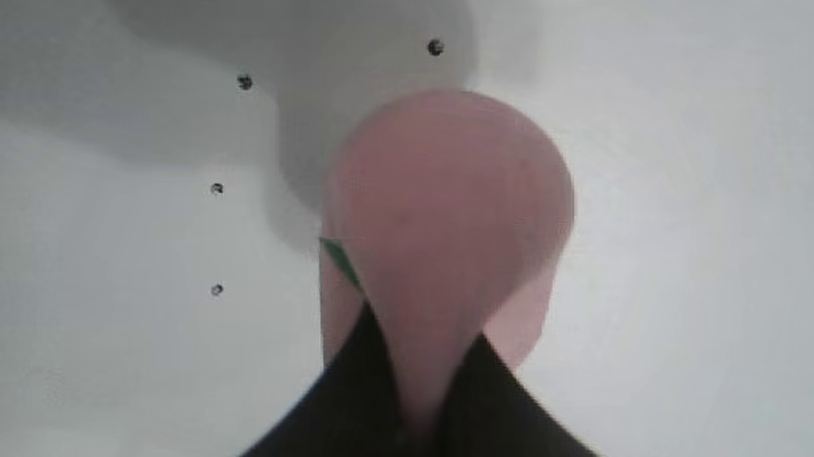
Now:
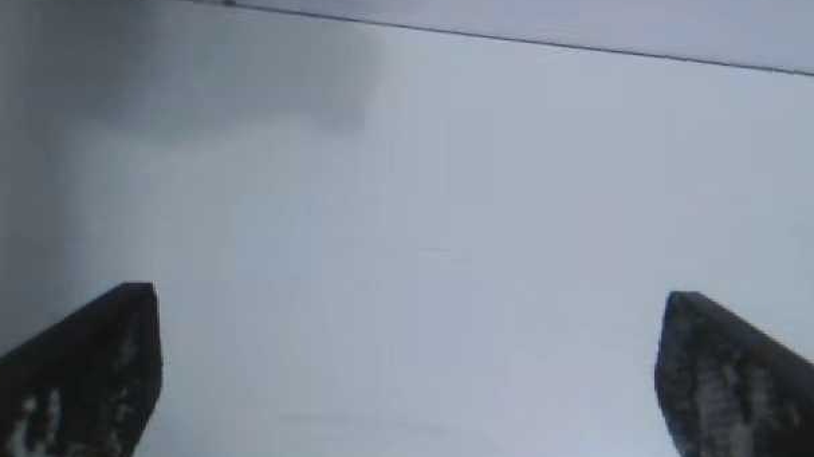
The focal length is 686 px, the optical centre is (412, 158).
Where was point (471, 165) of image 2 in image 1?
out of view
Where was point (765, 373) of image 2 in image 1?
on the gripper
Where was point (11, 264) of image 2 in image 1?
out of view
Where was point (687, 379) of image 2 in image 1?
on the gripper
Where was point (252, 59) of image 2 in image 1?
out of view
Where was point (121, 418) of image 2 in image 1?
on the gripper
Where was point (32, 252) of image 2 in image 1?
out of view
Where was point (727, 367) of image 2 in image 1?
on the gripper
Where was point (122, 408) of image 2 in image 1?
on the gripper
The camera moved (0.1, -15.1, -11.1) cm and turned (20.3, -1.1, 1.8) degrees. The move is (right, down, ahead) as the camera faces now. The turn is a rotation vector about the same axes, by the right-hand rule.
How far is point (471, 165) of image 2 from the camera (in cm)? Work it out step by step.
In image 1: out of view, so can't triangulate
Estimated depth ≈ 34.7 cm
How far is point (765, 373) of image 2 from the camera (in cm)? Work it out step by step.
In image 1: it moves with the camera, so can't triangulate
Estimated depth ≈ 9.2 cm
